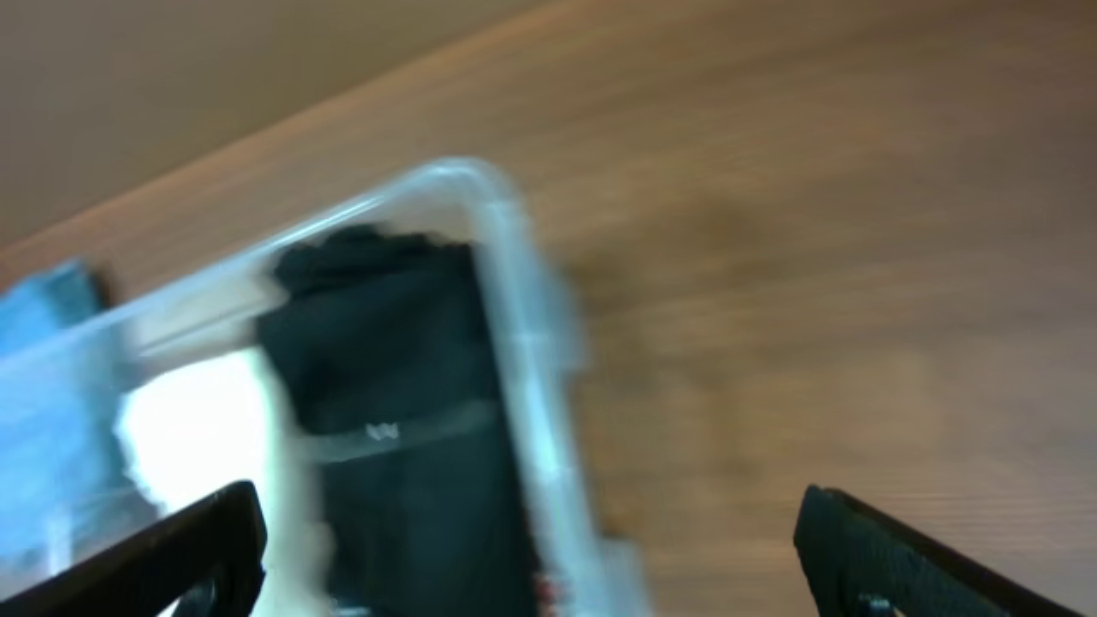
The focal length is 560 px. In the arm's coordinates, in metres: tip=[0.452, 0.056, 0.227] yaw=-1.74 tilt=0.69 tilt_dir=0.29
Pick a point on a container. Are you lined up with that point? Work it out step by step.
Container: at (184, 324)
Going straight down, the gripper lands at: (688, 438)
Offset right in the image ≈ -0.277 m
Offset up in the image ≈ 0.063 m
Image right, in the arm's axes = (cos(yaw), sin(yaw)) = (cos(-1.74), sin(-1.74)) = (-0.168, -0.986)
Image up, in the arm's axes = (-sin(yaw), cos(yaw)) = (0.986, -0.168)
Move = offset right × image right + offset up × image up = -0.277 × (-0.168, -0.986) + 0.063 × (0.986, -0.168) = (0.109, 0.263) m
New position = tip + move = (0.452, 0.056) + (0.109, 0.263) = (0.561, 0.319) m
Length of the move = √(0.109² + 0.263²) = 0.285 m
Lined up (within 0.02 m)? 0.285 ≥ 0.02, so no
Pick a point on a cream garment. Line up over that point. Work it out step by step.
Cream garment: at (203, 429)
Going straight down, the gripper lands at: (688, 438)
Offset right in the image ≈ -0.286 m
Offset up in the image ≈ 0.002 m
Image right, in the arm's axes = (cos(yaw), sin(yaw)) = (cos(-1.74), sin(-1.74)) = (-0.168, -0.986)
Image up, in the arm's axes = (-sin(yaw), cos(yaw)) = (0.986, -0.168)
Move = offset right × image right + offset up × image up = -0.286 × (-0.168, -0.986) + 0.002 × (0.986, -0.168) = (0.050, 0.282) m
New position = tip + move = (0.452, 0.056) + (0.050, 0.282) = (0.502, 0.338) m
Length of the move = √(0.050² + 0.282²) = 0.286 m
Lined up already (within 0.02 m)? 0.286 ≥ 0.02, so no
